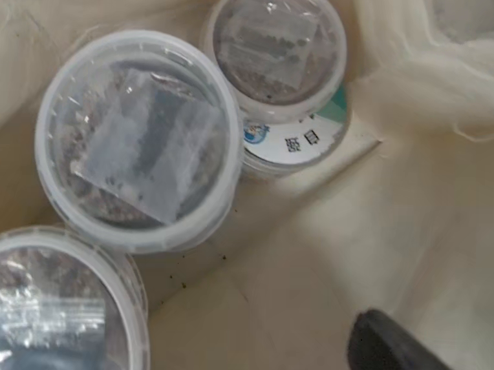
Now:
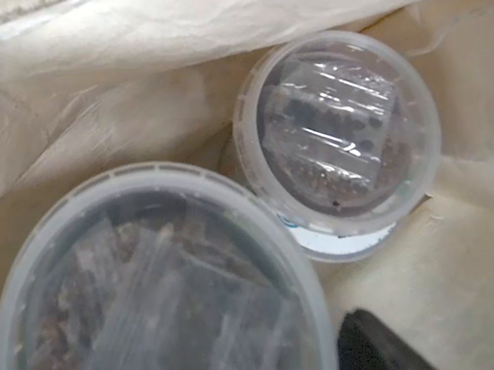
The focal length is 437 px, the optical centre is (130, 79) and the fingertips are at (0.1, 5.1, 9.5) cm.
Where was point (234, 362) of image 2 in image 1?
[181, 143]
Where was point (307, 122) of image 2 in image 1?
[252, 43]
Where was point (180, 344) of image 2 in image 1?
[149, 132]
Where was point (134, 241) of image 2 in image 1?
[124, 76]
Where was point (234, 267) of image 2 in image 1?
[186, 92]
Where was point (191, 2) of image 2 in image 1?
out of view
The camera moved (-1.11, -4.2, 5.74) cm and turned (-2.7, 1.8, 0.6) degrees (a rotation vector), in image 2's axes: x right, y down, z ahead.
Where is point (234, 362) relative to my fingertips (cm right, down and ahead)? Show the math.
In image 1: (181, 143)
Lens distortion: small
Corrected for the turn = (181, 143) rotated by (2.7, -1.8, -0.6) degrees = (167, 121)
Disparity in y = 121 - 362 = -241 px
Pixels from centre = 121 - 79 = 42 px
Depth = (focal length * move down - pixels from centre * move ahead) / disparity = (437 * (-4.2) - 42 * 5.74) / (-241) = (-1835.4 - 241.08) / (-241) = -2076.48 / (-241) = 8.6 cm
Right of the camera: about 2.1 cm
Down from the camera: about 5.2 cm
Offset = (right, down, depth) - fingertips = (2.1, 5.2, 8.6) - (0.1, 5.1, 9.5) = (2.0, 0.1, -0.9) cm
If I closed now, would that point be between the fingertips? yes
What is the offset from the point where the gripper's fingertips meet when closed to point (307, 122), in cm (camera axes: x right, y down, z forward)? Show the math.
In image 1: (252, 43)
Lens distortion: small
Corrected for the turn = (252, 43) rotated by (2.7, -1.8, -0.6) degrees = (237, 21)
Disparity in y = 21 - 122 = -101 px
Pixels from centre = 21 - 79 = -58 px
Depth = (focal length * move down - pixels from centre * move ahead) / disparity = (437 * (-4.2) - (-58) * 5.74) / (-101) = (-1835.4 - (-332.92)) / (-101) = -1502.48 / (-101) = 14.9 cm
Right of the camera = (x - centre x) * depth / focal length = (307 - 130) * 14.9 / 437 = 6.0 cm
Down from the camera = (y - centre y) * depth / focal length = (122 - 79) * 14.9 / 437 = 1.5 cm
Offset = (right, down, depth) - fingertips = (6.0, 1.5, 14.9) - (0.1, 5.1, 9.5) = (5.9, -3.6, 5.4) cm
If I closed now, would that point be between the fingertips? no
